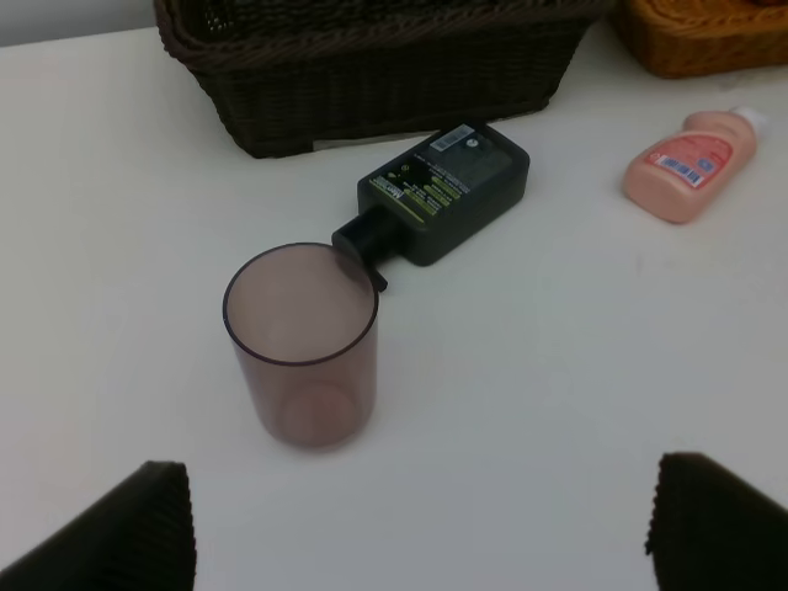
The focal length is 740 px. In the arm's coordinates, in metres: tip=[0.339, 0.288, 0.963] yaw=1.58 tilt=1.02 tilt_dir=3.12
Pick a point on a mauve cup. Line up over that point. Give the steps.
Mauve cup: pixel (302, 302)
Going straight down, the gripper lands: below the image
Gap right in the image ~ -0.042 m
Gap up in the image ~ 0.169 m
Image right, in the arm's axes = (cos(yaw), sin(yaw)) = (cos(1.58), sin(1.58)) = (-0.009, 1.000)
Image up, in the arm's axes = (-sin(yaw), cos(yaw)) = (-1.000, -0.009)
Move = gap right * image right + gap up * image up = -0.042 * (-0.009, 1.000) + 0.169 * (-1.000, -0.009) = (-0.169, -0.044) m
Target = tip + move = (0.339, 0.288) + (-0.169, -0.044) = (0.170, 0.244) m
Distance to move = sqrt((-0.169)**2 + (-0.044)**2) = 0.175 m
Lined up already (within 0.02 m)? 0.175 >= 0.02, so no
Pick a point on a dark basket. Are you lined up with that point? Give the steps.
Dark basket: pixel (297, 73)
Going straight down, the gripper lands: below the image
Gap right in the image ~ -0.056 m
Gap up in the image ~ 0.339 m
Image right, in the arm's axes = (cos(yaw), sin(yaw)) = (cos(1.58), sin(1.58)) = (-0.009, 1.000)
Image up, in the arm's axes = (-sin(yaw), cos(yaw)) = (-1.000, -0.009)
Move = gap right * image right + gap up * image up = -0.056 * (-0.009, 1.000) + 0.339 * (-1.000, -0.009) = (-0.338, -0.059) m
Target = tip + move = (0.339, 0.288) + (-0.338, -0.059) = (0.001, 0.229) m
Distance to move = sqrt((-0.338)**2 + (-0.059)**2) = 0.343 m
Lined up (within 0.02 m)? 0.343 >= 0.02, so no
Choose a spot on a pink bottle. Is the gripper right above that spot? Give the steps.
Pink bottle: pixel (677, 177)
Going straight down, the gripper lands: below the image
Gap right in the image ~ 0.185 m
Gap up in the image ~ 0.289 m
Image right, in the arm's axes = (cos(yaw), sin(yaw)) = (cos(1.58), sin(1.58)) = (-0.009, 1.000)
Image up, in the arm's axes = (-sin(yaw), cos(yaw)) = (-1.000, -0.009)
Move = gap right * image right + gap up * image up = 0.185 * (-0.009, 1.000) + 0.289 * (-1.000, -0.009) = (-0.291, 0.182) m
Target = tip + move = (0.339, 0.288) + (-0.291, 0.182) = (0.048, 0.470) m
Distance to move = sqrt((-0.291)**2 + 0.182**2) = 0.343 m
Lined up (within 0.02 m)? 0.343 >= 0.02, so no
